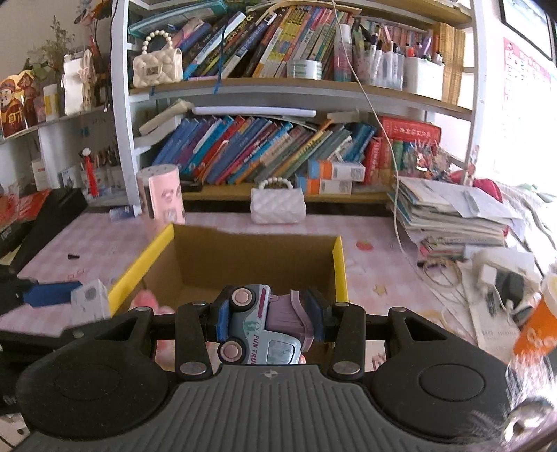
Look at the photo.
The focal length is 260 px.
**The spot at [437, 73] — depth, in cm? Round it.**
That's 45 centimetres.

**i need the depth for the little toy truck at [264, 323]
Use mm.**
Estimated at 113 millimetres.

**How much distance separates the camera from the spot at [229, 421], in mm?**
It's about 39 millimetres away.

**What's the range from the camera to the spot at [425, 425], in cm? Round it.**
It's roughly 3 centimetres from the lens.

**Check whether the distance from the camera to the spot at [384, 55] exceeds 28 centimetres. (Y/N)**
Y

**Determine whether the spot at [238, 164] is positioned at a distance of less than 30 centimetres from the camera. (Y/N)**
N

